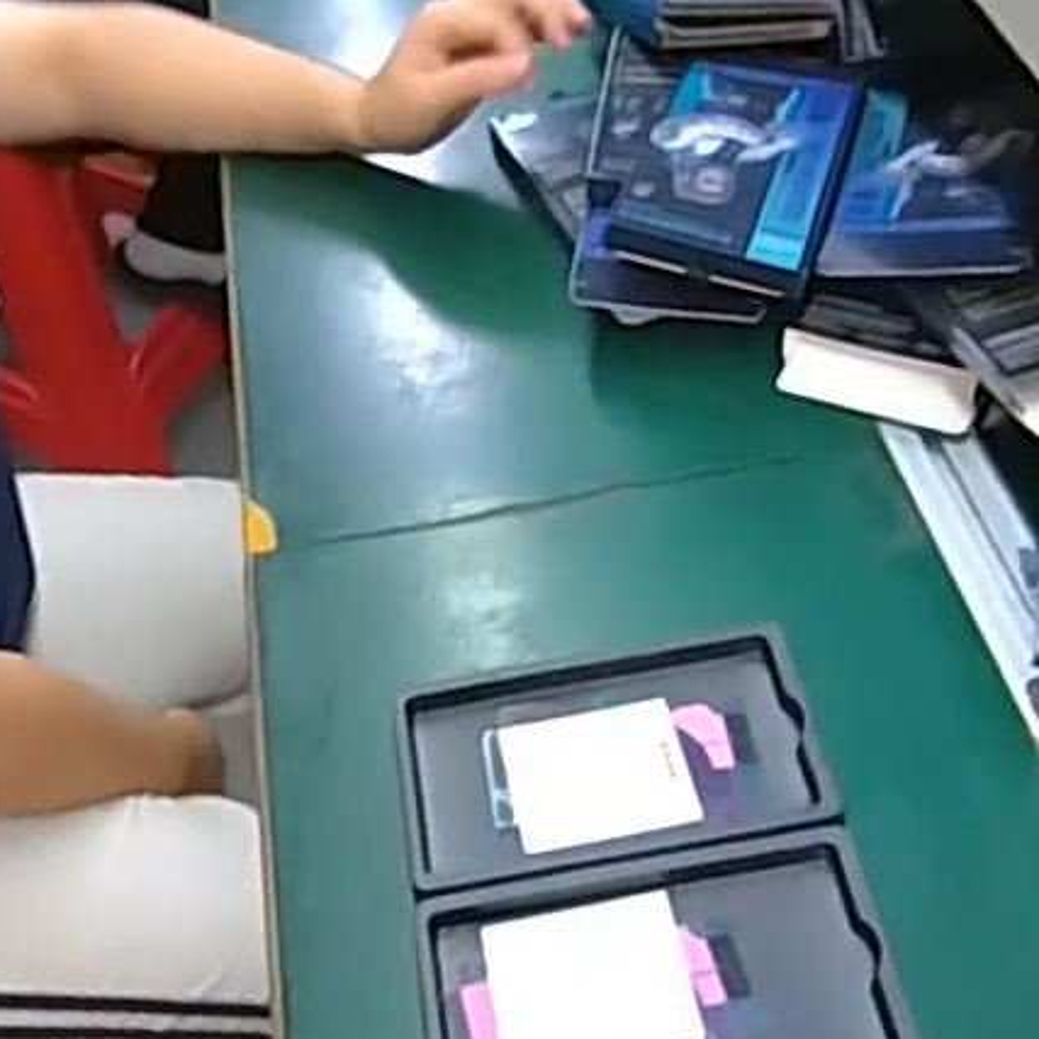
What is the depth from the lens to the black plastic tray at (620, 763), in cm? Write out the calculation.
Edges: (408, 796), (810, 722)
True span parallel to the image plane ≈ 16.0 cm
Span in the image = √((810 - 408)² + (796 - 722)²) = 409 px
Focal length ≈ 1420 px
Depth = focal length × true span / span in the image = 1420 × 16.0 / 409 = 55.6 cm
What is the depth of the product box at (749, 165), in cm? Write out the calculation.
Edges: (759, 65), (702, 278)
True span parallel to the image plane ≈ 10.9 cm
Span in the image = √((759 - 702)² + (278 - 65)²) = 220 px
Depth = focal length × true span / span in the image = 1420 × 10.9 / 220 = 70.4 cm
